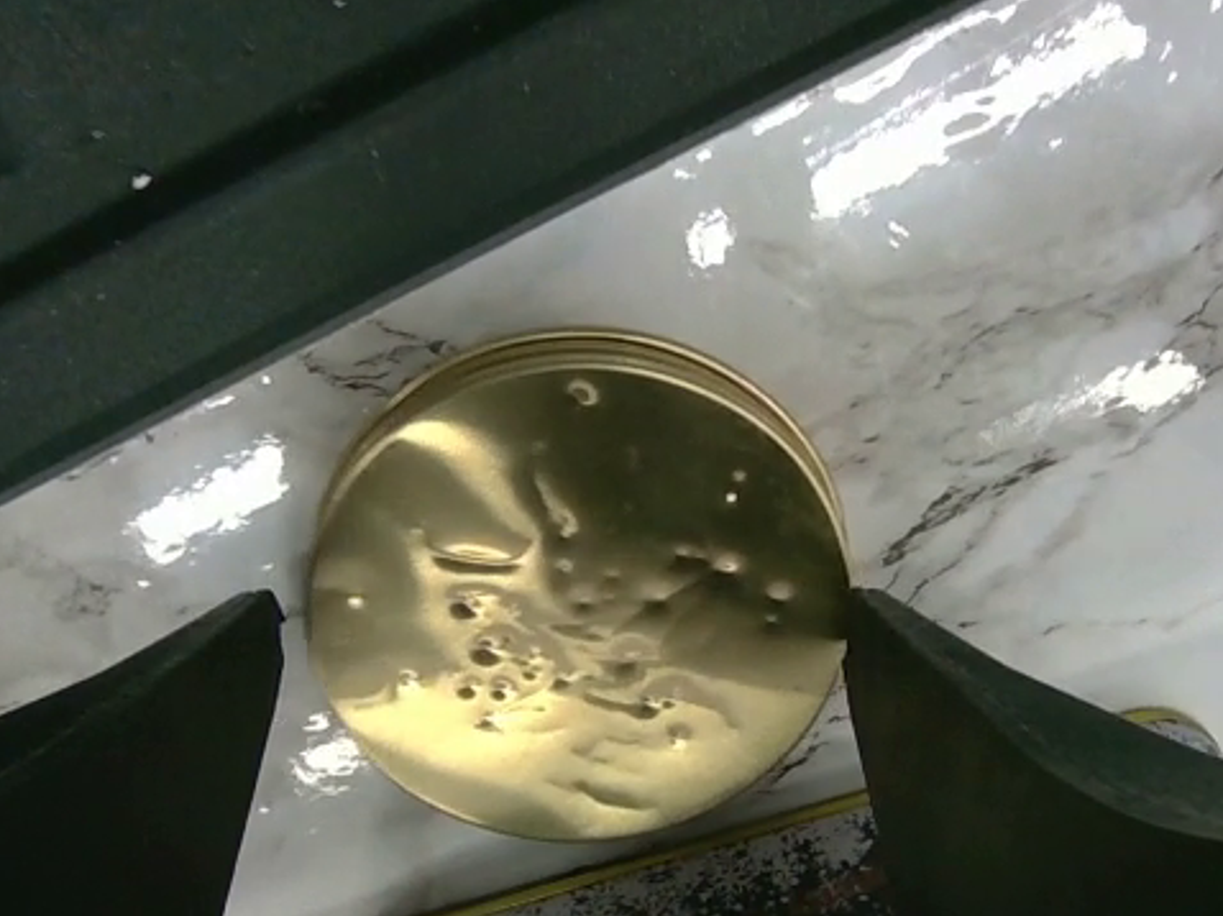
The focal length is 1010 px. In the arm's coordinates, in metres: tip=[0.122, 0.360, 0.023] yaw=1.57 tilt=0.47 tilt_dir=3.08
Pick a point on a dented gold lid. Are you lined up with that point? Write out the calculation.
Dented gold lid: at (579, 589)
Spot straight below the gripper: (559, 614)
Error right in the image ≈ 0.003 m
Error up in the image ≈ 0.007 m
Image right, in the arm's axes = (cos(yaw), sin(yaw)) = (cos(1.57), sin(1.57)) = (0.001, 1.000)
Image up, in the arm's axes = (-sin(yaw), cos(yaw)) = (-1.000, 0.001)
Move = error right · image right + error up · image up = 0.003 · (0.001, 1.000) + 0.007 · (-1.000, 0.001) = (-0.007, 0.003) m
Goal = tip + move = (0.122, 0.360) + (-0.007, 0.003) = (0.115, 0.363) m
Distance to move = √((-0.007)² + 0.003²) = 0.008 m
Lined up (within 0.02 m)? 0.008 < 0.02, so yes
